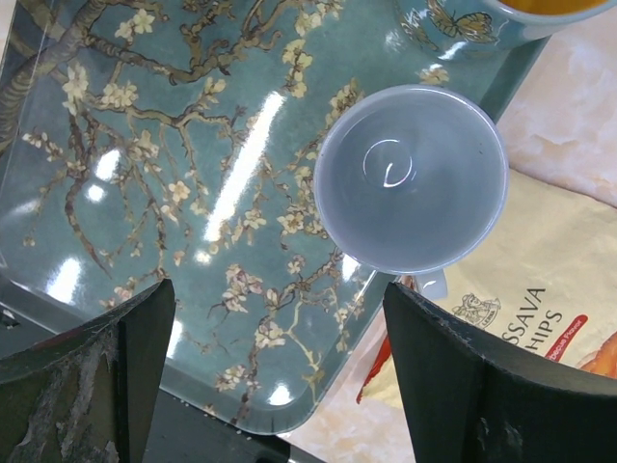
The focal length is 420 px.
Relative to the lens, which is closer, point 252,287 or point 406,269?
point 406,269

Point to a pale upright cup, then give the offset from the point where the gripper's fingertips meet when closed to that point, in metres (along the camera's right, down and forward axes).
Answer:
(410, 178), offset (0.072, -0.054, 0.109)

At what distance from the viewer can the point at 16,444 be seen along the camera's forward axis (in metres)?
0.059

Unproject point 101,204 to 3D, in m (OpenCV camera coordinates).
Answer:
(-0.155, -0.021, 0.305)

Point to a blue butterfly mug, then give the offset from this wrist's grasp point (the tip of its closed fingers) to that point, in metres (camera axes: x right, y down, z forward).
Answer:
[460,24], offset (0.076, -0.111, 0.034)

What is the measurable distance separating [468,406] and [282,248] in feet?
0.740

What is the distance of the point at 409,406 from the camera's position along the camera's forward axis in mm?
122

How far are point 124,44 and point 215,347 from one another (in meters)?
0.231

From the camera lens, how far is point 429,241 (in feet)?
0.698

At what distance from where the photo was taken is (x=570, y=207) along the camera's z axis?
10.88 inches

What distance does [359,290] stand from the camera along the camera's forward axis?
308mm

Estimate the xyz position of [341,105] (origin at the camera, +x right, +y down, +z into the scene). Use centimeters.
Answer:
(2.1, -8.2, 27.4)

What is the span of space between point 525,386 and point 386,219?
16.7 centimetres

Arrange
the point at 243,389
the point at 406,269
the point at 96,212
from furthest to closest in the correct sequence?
the point at 243,389 > the point at 96,212 > the point at 406,269

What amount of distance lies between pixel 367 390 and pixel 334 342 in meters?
0.043

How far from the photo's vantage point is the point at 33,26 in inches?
10.75

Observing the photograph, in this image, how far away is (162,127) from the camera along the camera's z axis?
286 mm

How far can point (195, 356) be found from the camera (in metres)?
0.333

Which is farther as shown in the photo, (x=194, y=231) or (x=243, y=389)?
(x=243, y=389)
